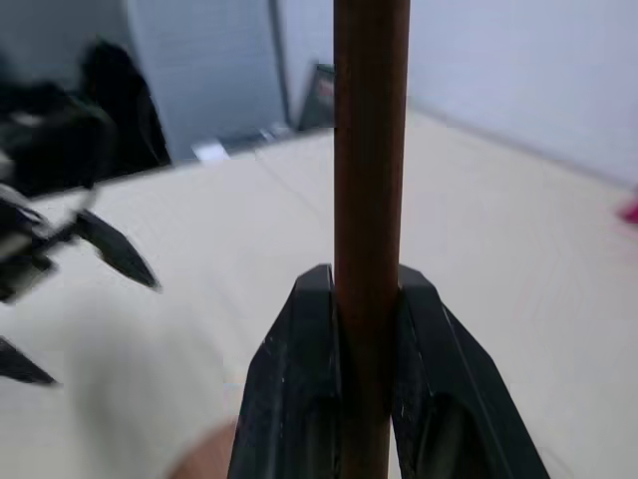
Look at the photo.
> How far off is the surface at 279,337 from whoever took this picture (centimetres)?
6.8
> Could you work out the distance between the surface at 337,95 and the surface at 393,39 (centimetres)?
1.3
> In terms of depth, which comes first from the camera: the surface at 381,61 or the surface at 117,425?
surface at 381,61
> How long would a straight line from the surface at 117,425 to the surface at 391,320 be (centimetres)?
28.9
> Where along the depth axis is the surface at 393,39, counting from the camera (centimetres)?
6.4
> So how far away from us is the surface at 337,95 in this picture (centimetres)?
6.9
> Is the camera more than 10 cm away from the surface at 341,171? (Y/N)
N.
